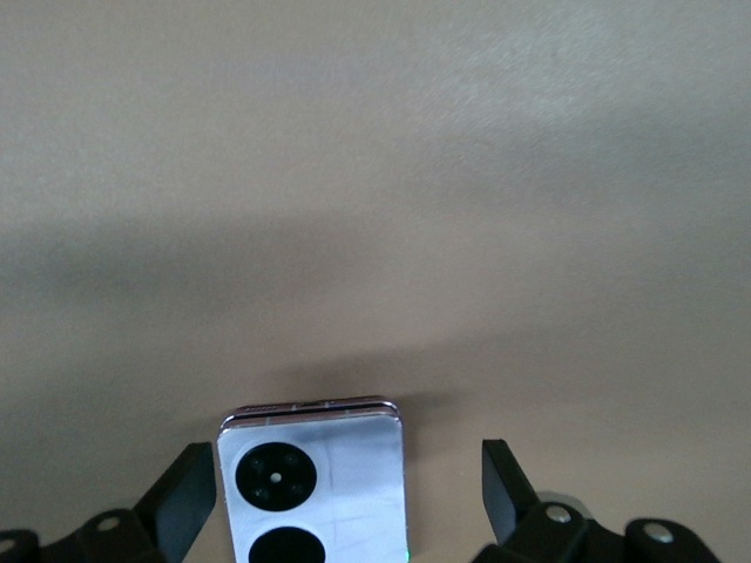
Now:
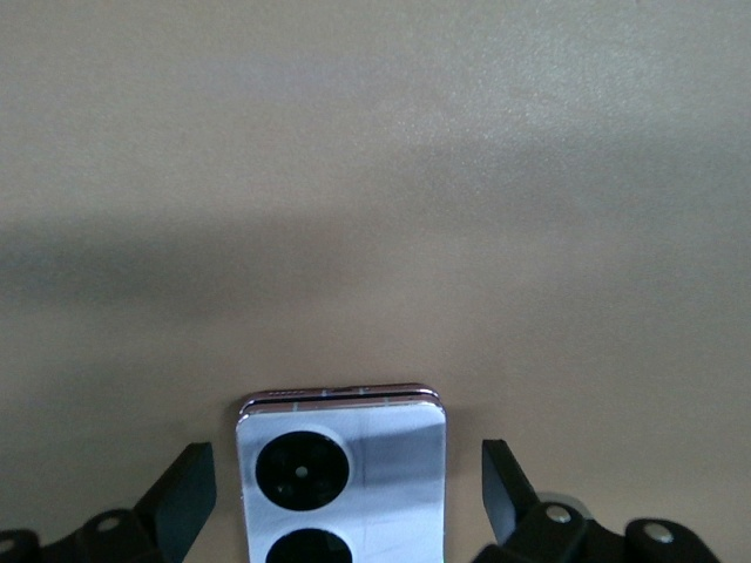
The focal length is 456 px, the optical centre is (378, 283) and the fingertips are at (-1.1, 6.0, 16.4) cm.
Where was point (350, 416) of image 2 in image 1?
[315, 428]
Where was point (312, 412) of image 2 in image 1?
[282, 425]
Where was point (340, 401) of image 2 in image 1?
[307, 415]
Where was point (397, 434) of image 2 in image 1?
[357, 442]
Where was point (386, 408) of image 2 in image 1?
[347, 420]
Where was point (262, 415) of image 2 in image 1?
[239, 430]
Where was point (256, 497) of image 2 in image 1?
[237, 501]
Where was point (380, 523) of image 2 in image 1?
[348, 520]
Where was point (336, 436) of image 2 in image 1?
[304, 446]
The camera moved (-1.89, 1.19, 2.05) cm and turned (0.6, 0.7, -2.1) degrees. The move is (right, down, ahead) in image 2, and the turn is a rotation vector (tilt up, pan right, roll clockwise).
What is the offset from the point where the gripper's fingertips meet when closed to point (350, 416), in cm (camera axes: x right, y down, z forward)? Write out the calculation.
In image 1: (315, 428)
Lens distortion: small
Without the rotation = (315, 428) rotated by (-0.6, -0.7, 2.1) degrees = (304, 431)
Parallax in x = 304 - 350 = -46 px
Pixels from centre = 304 - 378 = -74 px
Depth = (focal length * move right - pixels from centre * move ahead) / parallax = (456 * (-1.89) - (-74) * 2.05) / (-46) = (-861.84 - (-151.7)) / (-46) = -710.14 / (-46) = 15.4 cm
Right of the camera = (x - centre x) * depth / focal length = (350 - 378) * 15.4 / 456 = -0.9 cm
Down from the camera = (y - centre y) * depth / focal length = (416 - 283) * 15.4 / 456 = 4.5 cm
Offset = (right, down, depth) - fingertips = (-0.9, 4.5, 15.4) - (-1.1, 6.0, 16.4) = (0.2, -1.5, -1.0) cm
Is that point where the fingertips would close? maybe
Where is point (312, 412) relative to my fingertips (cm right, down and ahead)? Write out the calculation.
In image 1: (282, 425)
Lens distortion: small
Without the rotation = (282, 425) rotated by (-0.6, -0.7, 2.1) degrees = (271, 427)
Parallax in x = 271 - 312 = -41 px
Pixels from centre = 271 - 378 = -107 px
Depth = (focal length * move right - pixels from centre * move ahead) / parallax = (456 * (-1.89) - (-107) * 2.05) / (-41) = (-861.84 - (-219.35)) / (-41) = -642.49 / (-41) = 15.7 cm
Right of the camera = (x - centre x) * depth / focal length = (312 - 378) * 15.7 / 456 = -2.3 cm
Down from the camera = (y - centre y) * depth / focal length = (412 - 283) * 15.7 / 456 = 4.4 cm
Offset = (right, down, depth) - fingertips = (-2.3, 4.4, 15.7) - (-1.1, 6.0, 16.4) = (-1.2, -1.6, -0.7) cm
Is that point where the fingertips would close? maybe
